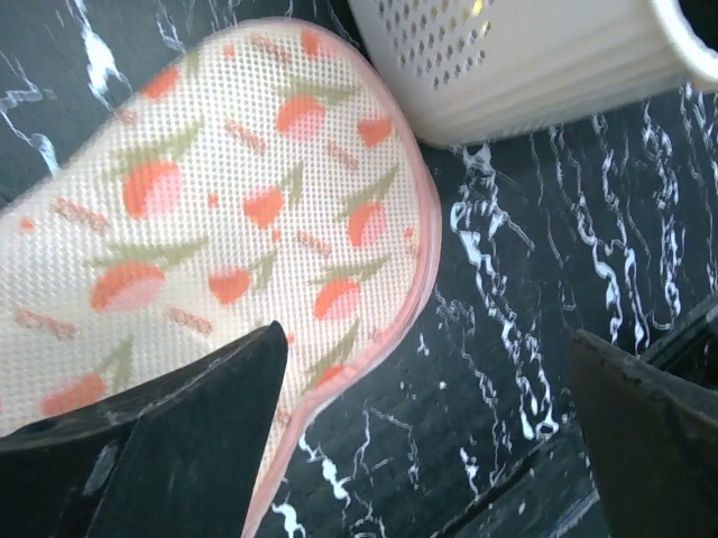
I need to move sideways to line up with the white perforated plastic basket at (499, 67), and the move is 3.5 cm to the right.
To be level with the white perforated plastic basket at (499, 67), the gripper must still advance 14.9 cm.
